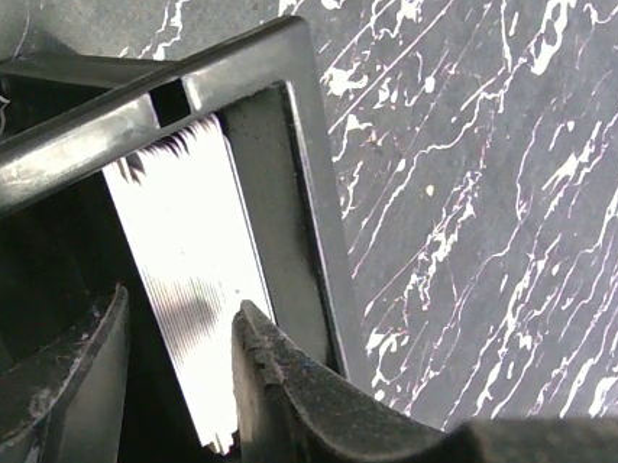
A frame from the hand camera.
Q: How far is the point at column 29, row 155 from where the picture was taken?
A: 3.6 inches
Q: Find the distance between the point at column 145, row 266 and the camera.
A: 5.2 inches
Q: From this vantage point, how far off is the point at column 0, row 387?
A: 3.3 inches
